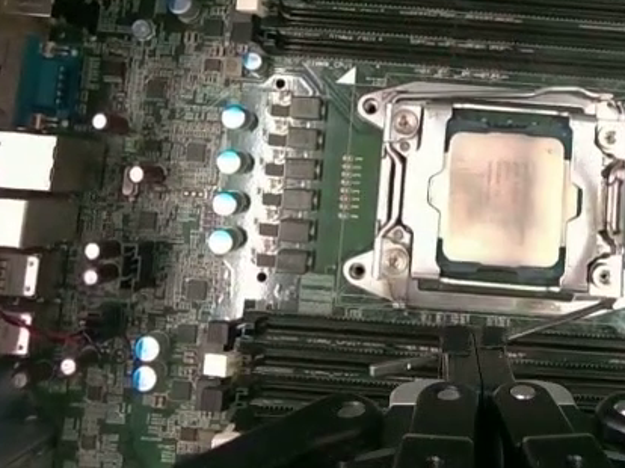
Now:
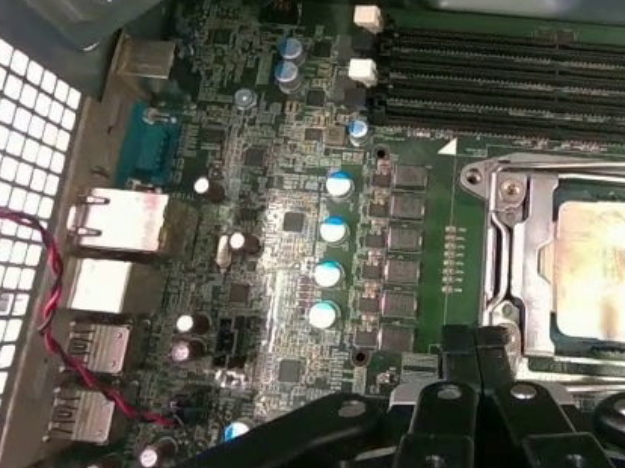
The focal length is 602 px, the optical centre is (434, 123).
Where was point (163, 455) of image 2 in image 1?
[83, 363]
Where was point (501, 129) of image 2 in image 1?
[401, 57]
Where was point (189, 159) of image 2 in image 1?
[92, 91]
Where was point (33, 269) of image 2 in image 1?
out of view
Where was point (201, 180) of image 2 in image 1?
[98, 116]
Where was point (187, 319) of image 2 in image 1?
[94, 247]
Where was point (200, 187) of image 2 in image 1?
[98, 123]
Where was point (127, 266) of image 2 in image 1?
[23, 204]
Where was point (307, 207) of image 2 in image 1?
[208, 138]
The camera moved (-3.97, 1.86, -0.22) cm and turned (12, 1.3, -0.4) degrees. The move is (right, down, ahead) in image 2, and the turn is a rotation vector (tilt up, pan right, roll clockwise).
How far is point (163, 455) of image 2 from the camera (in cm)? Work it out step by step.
In image 1: (83, 363)
Lens distortion: small
With the camera's turn undone = (83, 363) rotated by (-12, -1.3, 0.4) degrees = (19, 527)
Parallax in x = 19 − 163 = -144 px
Pixels from centre = 19 − 434 = -415 px
Depth = (focal length × move right − pixels from centre × move ahead) ÷ parallax = (602 × (-3.97) − (-415) × (-0.22)) ÷ (-144) = (-2389.94 − 91.3) ÷ (-144) = -2481.24 ÷ (-144) = 17.2 cm
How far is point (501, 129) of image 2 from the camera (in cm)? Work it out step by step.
In image 1: (401, 57)
Lens distortion: small
With the camera's turn undone = (401, 57) rotated by (-12, -1.3, 0.4) degrees = (387, 183)
Parallax in x = 387 − 501 = -114 px
Pixels from centre = 387 − 434 = -47 px
Depth = (focal length × move right − pixels from centre × move ahead) ÷ parallax = (602 × (-3.97) − (-47) × (-0.22)) ÷ (-114) = (-2389.94 − 10.34) ÷ (-114) = -2400.28 ÷ (-114) = 21.1 cm
